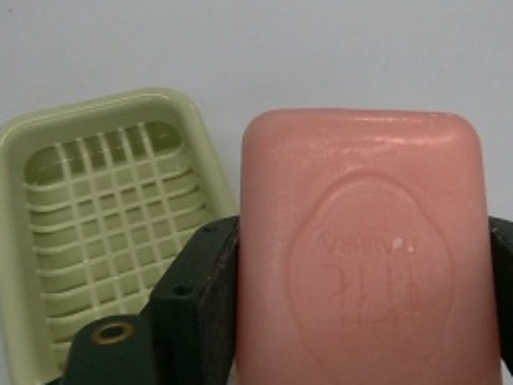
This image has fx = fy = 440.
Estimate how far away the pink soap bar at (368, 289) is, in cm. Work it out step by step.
Actual size ~ 4.7 cm
Opposite edges: (241, 289), (491, 289)
Size in the image = 491 - 241 = 250 px
Distance from the camera = focal length * actual size / size in the image = 440 * 4.7 / 250 = 8.3 cm
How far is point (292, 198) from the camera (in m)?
0.08
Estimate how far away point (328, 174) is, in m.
0.08
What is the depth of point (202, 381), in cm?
7.0
